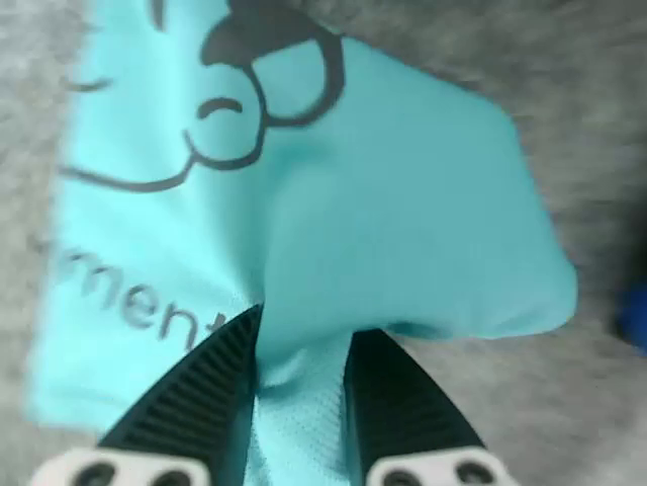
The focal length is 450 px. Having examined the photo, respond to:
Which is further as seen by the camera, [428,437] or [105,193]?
[105,193]

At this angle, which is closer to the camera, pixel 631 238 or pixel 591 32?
pixel 591 32

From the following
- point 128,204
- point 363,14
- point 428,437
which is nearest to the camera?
point 428,437

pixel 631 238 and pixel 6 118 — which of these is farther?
pixel 631 238

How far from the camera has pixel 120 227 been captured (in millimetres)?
146

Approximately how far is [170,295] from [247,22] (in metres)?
0.089

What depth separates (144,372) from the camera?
6.67 inches

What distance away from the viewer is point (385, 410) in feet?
0.297

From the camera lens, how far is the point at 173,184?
137mm

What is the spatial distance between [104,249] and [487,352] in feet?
0.482

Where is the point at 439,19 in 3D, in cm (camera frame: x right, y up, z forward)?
(2.8, 6.0, 12.2)

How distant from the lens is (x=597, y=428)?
0.204 meters

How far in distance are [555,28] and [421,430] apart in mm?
109

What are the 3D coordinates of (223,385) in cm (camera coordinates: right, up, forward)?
(-2.3, -3.0, 9.6)

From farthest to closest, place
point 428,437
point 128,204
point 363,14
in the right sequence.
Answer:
point 128,204 → point 363,14 → point 428,437

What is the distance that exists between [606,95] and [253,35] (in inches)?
3.99

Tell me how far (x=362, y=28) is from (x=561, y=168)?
0.248ft

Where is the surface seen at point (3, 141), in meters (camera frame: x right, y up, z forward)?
(-0.101, 0.031, 0.139)

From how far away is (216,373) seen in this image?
9.9 cm

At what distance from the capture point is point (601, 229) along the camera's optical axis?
15.5cm

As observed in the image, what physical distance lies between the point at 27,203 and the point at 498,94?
0.152 metres

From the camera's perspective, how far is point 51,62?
12.7 cm

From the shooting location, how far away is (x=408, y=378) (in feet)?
0.328
